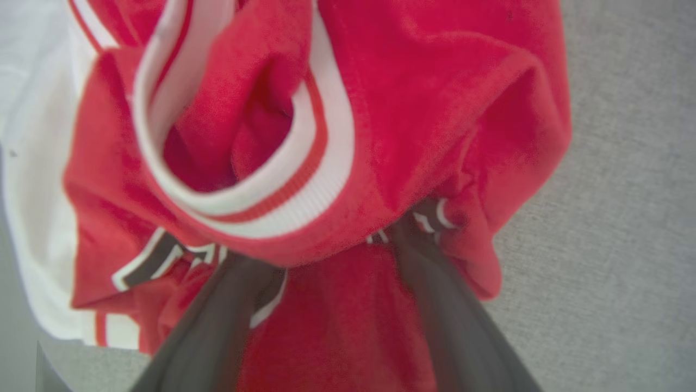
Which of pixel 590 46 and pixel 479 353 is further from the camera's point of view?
pixel 590 46

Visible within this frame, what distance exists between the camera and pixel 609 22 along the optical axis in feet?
0.265

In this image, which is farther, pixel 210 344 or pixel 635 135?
pixel 635 135

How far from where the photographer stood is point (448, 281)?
0.068 metres

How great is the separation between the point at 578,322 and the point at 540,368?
2.8 centimetres

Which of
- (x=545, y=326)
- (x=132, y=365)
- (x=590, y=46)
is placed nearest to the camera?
(x=590, y=46)

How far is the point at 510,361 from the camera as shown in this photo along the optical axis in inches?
2.02

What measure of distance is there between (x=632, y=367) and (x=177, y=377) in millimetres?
186

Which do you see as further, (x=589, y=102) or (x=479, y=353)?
(x=589, y=102)

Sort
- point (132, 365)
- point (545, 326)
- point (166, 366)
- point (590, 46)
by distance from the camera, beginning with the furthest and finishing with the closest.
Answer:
point (132, 365), point (545, 326), point (590, 46), point (166, 366)

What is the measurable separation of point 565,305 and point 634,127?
0.238 ft

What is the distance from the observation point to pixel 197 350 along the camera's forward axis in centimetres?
5.6

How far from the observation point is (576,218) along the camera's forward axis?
3.77 inches

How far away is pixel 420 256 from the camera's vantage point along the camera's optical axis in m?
0.077

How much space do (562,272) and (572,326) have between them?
29 mm

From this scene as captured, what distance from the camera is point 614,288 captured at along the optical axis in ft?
0.337

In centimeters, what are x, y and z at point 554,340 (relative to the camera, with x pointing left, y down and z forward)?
(-9.0, 6.6, 11.0)

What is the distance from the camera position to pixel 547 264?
10.1 cm

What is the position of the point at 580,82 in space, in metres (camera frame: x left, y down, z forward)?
(-0.078, -0.035, 0.085)

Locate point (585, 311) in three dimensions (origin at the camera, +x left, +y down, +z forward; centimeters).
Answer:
(-10.0, 5.2, 10.6)

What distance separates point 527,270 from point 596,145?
0.051 meters

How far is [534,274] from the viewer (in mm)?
102

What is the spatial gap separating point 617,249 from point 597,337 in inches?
1.72
